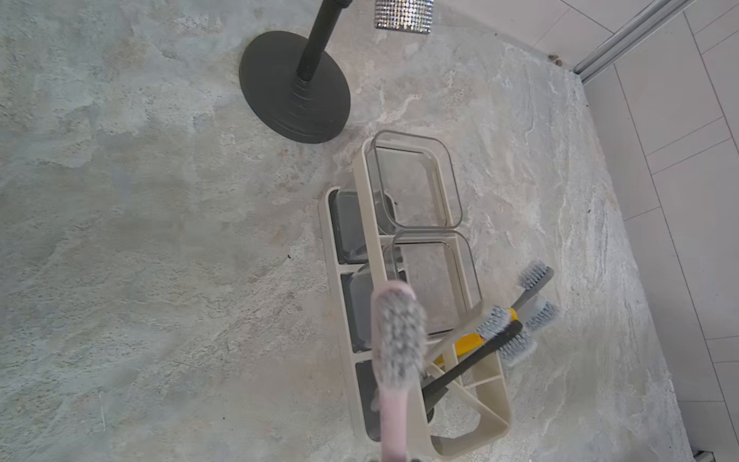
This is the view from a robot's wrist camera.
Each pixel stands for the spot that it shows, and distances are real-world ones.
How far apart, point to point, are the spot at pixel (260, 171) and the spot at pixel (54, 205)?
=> 145 mm.
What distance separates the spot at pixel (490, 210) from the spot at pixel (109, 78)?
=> 412 mm.
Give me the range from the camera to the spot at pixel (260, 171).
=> 345 mm.
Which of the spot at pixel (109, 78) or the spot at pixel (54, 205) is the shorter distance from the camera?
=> The spot at pixel (54, 205).
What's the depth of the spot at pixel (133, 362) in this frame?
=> 252 mm.
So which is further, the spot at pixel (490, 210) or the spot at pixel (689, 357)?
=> The spot at pixel (689, 357).
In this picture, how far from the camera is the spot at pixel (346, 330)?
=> 312 mm.
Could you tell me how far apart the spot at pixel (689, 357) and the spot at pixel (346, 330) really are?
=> 654 mm.
